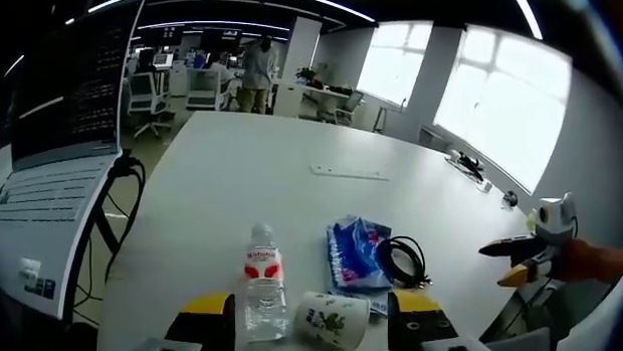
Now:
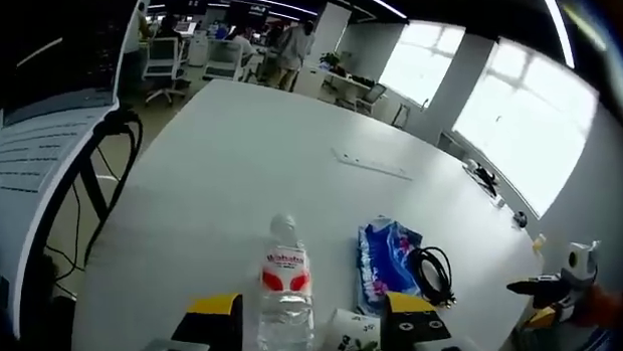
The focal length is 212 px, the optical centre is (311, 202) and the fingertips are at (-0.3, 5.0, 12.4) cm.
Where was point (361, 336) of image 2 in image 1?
[323, 309]
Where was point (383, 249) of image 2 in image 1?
[350, 243]
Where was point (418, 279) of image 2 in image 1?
[388, 265]
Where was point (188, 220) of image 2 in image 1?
[186, 237]
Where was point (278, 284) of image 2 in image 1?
[255, 273]
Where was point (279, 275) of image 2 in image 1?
[256, 266]
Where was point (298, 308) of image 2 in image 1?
[273, 291]
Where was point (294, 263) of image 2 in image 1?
[267, 257]
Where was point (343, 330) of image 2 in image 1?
[308, 305]
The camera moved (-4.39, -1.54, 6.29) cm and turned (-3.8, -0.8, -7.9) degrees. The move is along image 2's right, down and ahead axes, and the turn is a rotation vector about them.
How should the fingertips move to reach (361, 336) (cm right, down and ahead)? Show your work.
In image 1: (323, 309)
Lens distortion: too large to triangulate
Depth ~ 16.3 cm
Right of the camera ~ 4.5 cm
Down from the camera ~ 12.3 cm
From the fingertips = (right, down, depth) - fingertips = (4.5, 12.3, 16.3) - (-0.3, 5.0, 12.4) = (4.8, 7.3, 3.9) cm
Between the fingers? no
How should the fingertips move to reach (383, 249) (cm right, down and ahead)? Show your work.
In image 1: (350, 243)
Lens distortion: too large to triangulate
Depth ~ 29.7 cm
Right of the camera ~ 10.6 cm
Down from the camera ~ 7.0 cm
From the fingertips = (right, down, depth) - fingertips = (10.6, 7.0, 29.7) - (-0.3, 5.0, 12.4) = (10.9, 2.0, 17.3) cm
Between the fingers? no
